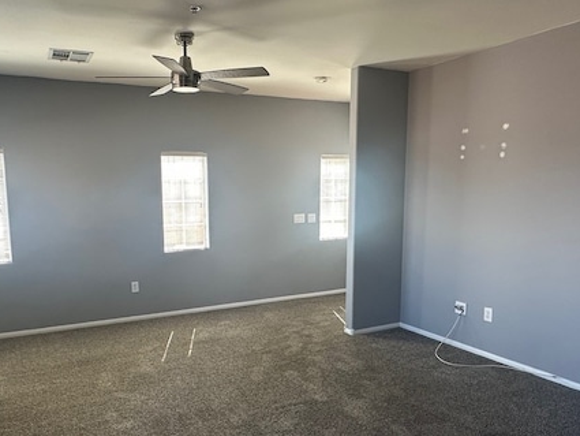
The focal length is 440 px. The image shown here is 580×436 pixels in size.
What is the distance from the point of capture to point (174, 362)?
3777 mm

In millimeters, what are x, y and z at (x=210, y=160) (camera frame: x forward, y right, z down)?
(5336, -991, -694)

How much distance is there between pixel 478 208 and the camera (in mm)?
4189

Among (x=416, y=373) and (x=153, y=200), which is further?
(x=153, y=200)

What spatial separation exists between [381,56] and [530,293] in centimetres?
237

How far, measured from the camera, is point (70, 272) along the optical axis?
14.9 feet

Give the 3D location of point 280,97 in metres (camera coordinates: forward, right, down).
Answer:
(5.80, -0.15, -1.54)

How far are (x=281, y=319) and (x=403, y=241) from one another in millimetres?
1625

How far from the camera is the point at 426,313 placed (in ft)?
15.3

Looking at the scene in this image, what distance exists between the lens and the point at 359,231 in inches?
182

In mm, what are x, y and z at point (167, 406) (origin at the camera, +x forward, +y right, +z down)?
(2997, -898, 1377)

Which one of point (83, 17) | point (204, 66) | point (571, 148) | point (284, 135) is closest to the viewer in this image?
point (83, 17)

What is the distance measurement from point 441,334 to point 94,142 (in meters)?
4.16

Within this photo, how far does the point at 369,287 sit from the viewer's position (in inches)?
185

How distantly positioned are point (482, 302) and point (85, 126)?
14.3 ft

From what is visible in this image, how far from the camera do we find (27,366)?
3.56 metres

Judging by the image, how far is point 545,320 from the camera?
12.2 feet

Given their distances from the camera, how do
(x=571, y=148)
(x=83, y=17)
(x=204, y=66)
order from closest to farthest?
1. (x=83, y=17)
2. (x=571, y=148)
3. (x=204, y=66)

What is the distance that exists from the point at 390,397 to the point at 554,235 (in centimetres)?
178

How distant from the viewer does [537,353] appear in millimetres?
3768

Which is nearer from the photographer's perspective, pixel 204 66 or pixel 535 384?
pixel 535 384

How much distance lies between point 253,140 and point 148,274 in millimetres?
2133

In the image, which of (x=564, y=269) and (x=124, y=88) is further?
(x=124, y=88)
